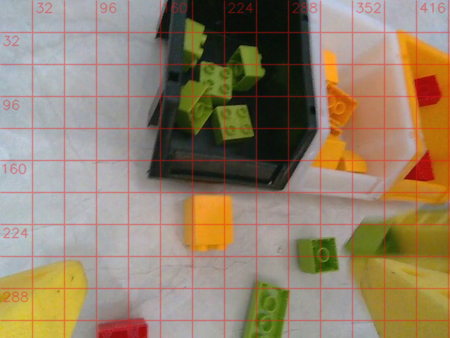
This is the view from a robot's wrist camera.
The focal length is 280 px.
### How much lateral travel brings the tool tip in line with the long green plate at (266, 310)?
right: 38 mm

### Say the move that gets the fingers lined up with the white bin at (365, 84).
right: 166 mm and up: 22 mm

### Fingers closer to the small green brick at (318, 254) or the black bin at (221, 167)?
the black bin

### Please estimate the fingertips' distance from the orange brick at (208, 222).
120 mm

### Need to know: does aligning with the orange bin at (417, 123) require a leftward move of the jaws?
no

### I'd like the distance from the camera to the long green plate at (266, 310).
236 mm

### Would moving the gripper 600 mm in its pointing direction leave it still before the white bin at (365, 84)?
no

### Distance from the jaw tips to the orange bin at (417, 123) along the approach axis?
195 mm

